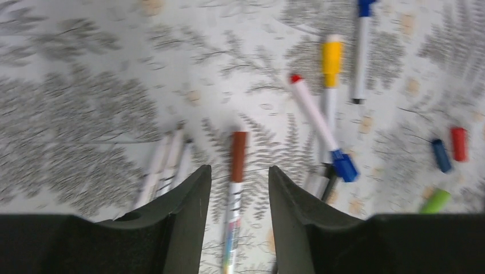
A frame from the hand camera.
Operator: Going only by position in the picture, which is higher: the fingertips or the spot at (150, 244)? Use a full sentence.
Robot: The fingertips are higher in the picture.
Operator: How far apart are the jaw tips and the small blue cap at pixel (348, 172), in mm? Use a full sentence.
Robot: Right now, the small blue cap at pixel (348, 172) is 112mm from the gripper tips.
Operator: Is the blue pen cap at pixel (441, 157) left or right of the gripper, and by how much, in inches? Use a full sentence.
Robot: To line the gripper up with the blue pen cap at pixel (441, 157), it needs to move 8.5in right.
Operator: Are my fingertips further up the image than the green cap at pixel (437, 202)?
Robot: Yes.
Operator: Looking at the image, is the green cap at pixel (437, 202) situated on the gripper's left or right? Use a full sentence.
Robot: With the gripper as reference, the green cap at pixel (437, 202) sits to the right.
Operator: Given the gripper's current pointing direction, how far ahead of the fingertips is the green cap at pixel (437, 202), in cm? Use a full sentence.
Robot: In the gripper's forward direction, the gap from the tips to the green cap at pixel (437, 202) measures 4.4cm.
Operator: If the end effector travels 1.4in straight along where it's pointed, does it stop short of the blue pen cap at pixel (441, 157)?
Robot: Yes
